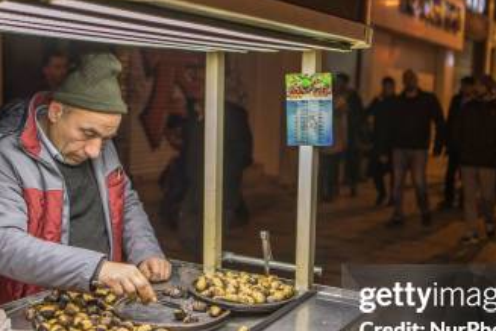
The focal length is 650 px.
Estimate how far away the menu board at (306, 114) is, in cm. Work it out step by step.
Edge pixels: (309, 73), (310, 146)
Real size ≈ 31.2 cm
Apparent size = √((310 − 309)² + (146 − 73)²) = 73 px
Distance from the camera = focal length × real size ÷ apparent size = 650 × 31.2 ÷ 73 = 277.8 cm
